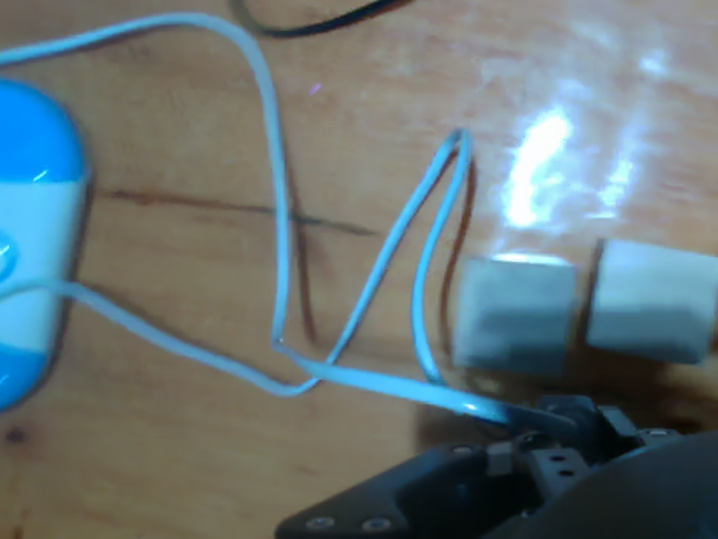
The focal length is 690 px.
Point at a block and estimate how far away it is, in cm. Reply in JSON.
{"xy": [660, 287], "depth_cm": 29.6}
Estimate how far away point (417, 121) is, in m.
0.35
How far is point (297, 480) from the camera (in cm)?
36.7
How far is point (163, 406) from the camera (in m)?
0.37
